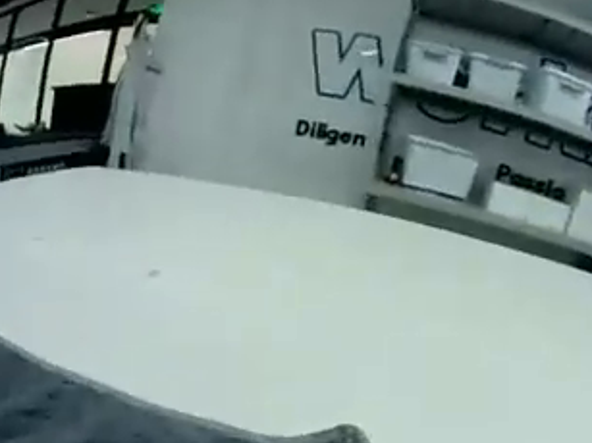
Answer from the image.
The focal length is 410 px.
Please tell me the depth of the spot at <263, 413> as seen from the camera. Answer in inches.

approximately 8.2 in

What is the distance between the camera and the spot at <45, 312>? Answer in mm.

approximately 278 mm

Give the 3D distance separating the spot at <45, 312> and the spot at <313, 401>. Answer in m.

approximately 0.224 m

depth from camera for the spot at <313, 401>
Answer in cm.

approximately 22.3 cm

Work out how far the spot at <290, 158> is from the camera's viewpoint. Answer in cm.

approximately 266.3 cm

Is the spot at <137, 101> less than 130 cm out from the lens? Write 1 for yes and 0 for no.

0

